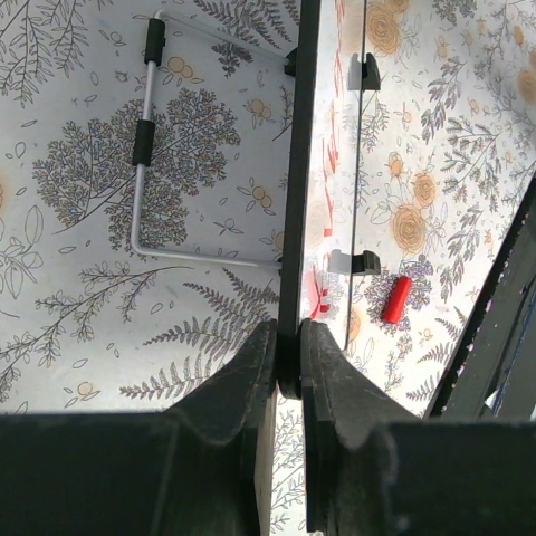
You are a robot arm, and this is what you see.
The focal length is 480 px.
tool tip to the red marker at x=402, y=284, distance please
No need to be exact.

From the end effector fingertips to the red marker at x=402, y=284 it is 0.26 m.

